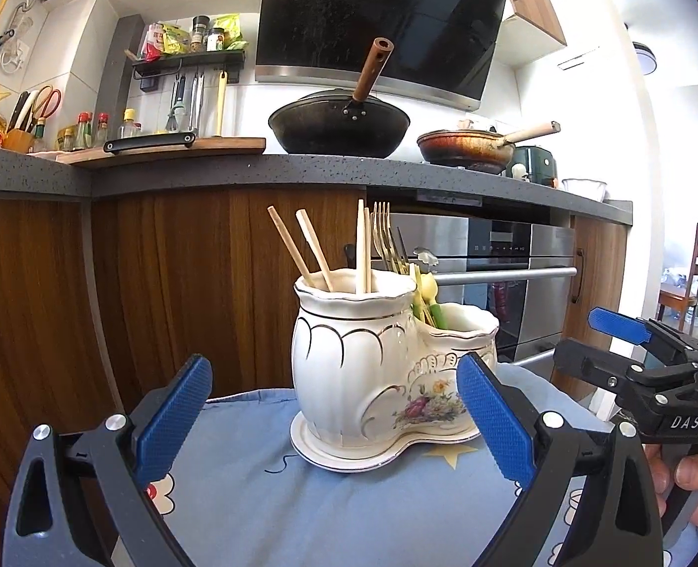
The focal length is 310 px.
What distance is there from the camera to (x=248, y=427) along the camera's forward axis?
0.249 meters

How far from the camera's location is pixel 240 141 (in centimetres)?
35.9

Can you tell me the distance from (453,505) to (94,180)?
59.0 cm

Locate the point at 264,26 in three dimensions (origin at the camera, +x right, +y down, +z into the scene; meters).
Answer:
(-0.257, -0.826, 0.696)

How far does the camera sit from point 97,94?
0.620 meters

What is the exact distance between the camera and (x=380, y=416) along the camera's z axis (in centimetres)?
19.4

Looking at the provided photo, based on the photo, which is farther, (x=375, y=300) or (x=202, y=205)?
(x=202, y=205)

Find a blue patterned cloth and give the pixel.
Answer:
[286,509]

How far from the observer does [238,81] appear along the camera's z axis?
0.846 meters

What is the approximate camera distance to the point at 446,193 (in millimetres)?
504

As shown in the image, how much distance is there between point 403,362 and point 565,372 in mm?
104

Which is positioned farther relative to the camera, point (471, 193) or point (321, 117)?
point (321, 117)

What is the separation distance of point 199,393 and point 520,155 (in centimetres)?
136.0

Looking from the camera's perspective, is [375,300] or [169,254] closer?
[375,300]

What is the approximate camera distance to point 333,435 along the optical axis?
20.3cm

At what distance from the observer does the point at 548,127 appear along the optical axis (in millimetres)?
553

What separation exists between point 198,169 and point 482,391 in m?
0.435

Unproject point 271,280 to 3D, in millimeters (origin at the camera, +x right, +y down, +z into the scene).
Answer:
(-121, -4, 468)
